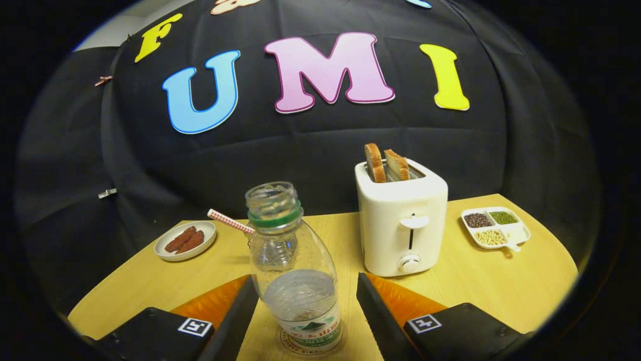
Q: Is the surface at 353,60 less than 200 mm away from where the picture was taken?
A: Nope
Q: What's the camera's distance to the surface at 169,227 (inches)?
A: 27.1 in
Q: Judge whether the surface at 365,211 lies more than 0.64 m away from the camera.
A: Nope
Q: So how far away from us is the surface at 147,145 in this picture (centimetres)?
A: 58.8 cm
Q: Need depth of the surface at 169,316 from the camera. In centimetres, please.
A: 5.2 cm
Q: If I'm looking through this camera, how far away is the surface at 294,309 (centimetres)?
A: 10.4 cm
